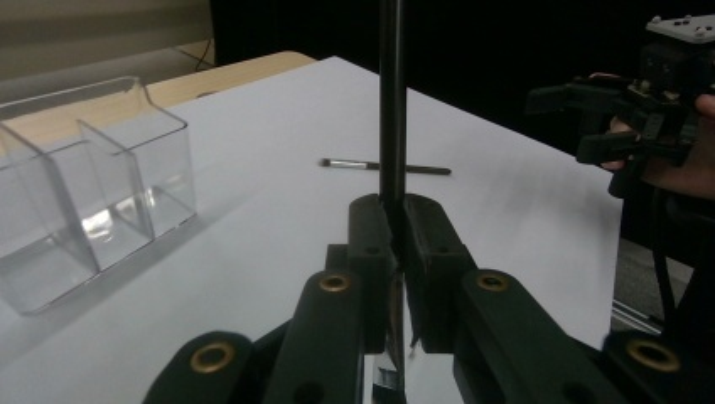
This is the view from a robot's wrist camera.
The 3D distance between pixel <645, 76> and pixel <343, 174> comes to 29 centimetres.
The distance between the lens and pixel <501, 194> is 42 centimetres.
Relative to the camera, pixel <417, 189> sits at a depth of 39 centimetres.
